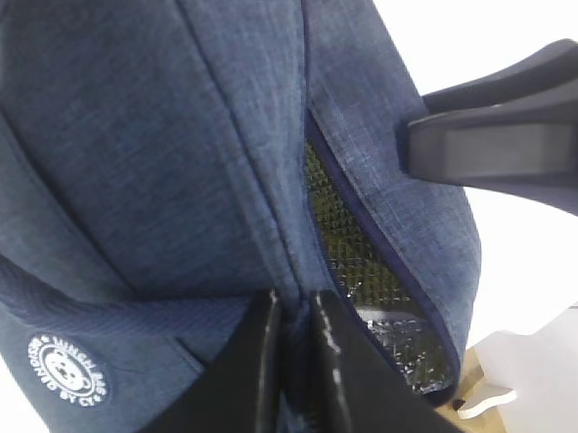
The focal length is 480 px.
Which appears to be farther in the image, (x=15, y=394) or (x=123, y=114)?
(x=15, y=394)

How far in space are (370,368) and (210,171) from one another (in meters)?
0.050

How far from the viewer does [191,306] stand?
0.116 m

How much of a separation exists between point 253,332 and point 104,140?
54 mm

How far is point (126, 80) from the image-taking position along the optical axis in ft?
0.330

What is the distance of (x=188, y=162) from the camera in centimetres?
10.3

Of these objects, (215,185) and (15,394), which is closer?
(215,185)

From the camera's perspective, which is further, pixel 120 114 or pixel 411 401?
pixel 120 114

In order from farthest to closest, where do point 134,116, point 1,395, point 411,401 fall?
point 1,395, point 134,116, point 411,401

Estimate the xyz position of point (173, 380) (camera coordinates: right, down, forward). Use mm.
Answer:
(-31, 44, 133)

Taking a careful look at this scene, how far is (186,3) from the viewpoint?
9.2cm

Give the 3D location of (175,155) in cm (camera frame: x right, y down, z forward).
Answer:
(-2.5, -1.3, 10.4)

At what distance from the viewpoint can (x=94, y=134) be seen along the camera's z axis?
4.23 inches

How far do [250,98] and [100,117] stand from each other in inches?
1.37

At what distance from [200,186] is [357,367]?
50 millimetres

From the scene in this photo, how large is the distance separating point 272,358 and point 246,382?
1.6 cm

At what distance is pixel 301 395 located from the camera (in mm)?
105

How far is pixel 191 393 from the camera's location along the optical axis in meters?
0.077

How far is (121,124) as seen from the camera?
105 mm

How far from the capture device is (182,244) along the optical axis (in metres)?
0.112

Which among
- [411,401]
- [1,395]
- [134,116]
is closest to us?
[411,401]

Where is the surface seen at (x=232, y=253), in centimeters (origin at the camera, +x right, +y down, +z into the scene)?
(-1.3, 0.8, 10.9)

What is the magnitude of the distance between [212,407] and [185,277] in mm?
48
